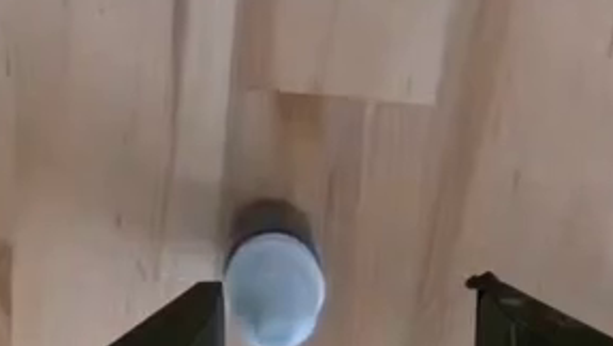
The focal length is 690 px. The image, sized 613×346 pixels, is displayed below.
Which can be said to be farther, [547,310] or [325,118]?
[325,118]

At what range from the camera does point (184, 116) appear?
5.74 inches

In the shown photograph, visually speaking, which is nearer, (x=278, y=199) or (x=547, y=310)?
(x=547, y=310)

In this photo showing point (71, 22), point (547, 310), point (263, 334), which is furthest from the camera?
point (71, 22)

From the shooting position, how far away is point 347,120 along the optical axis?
14.8 centimetres

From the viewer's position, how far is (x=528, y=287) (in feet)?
0.52

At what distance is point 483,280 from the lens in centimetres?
15.2

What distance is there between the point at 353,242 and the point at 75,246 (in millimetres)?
61

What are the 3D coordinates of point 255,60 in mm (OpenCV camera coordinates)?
(-11, -23, 145)

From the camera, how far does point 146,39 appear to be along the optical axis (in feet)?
0.47

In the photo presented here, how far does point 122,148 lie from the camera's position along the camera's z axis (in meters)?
0.15

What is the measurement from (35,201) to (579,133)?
11.9 centimetres

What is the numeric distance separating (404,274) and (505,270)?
0.075ft

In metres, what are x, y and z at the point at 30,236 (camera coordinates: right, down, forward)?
(-0.060, 0.014, 0.148)

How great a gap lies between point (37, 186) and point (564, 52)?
0.12 meters

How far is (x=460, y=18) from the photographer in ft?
0.48

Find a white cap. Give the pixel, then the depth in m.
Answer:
(274,285), 0.117 m

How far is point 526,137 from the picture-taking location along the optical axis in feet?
0.49
